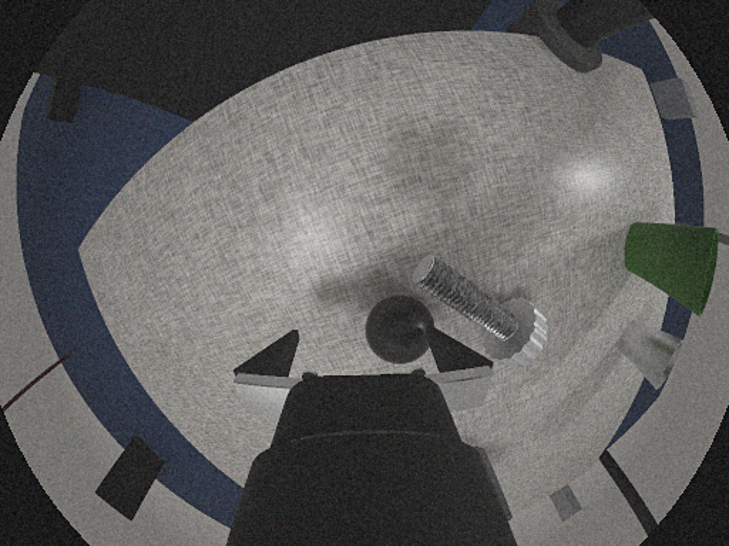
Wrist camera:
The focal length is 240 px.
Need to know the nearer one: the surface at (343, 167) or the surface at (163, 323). The surface at (343, 167) is in front.
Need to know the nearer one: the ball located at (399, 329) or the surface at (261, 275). The ball located at (399, 329) is in front.
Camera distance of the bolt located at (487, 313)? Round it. Maybe 13 centimetres.
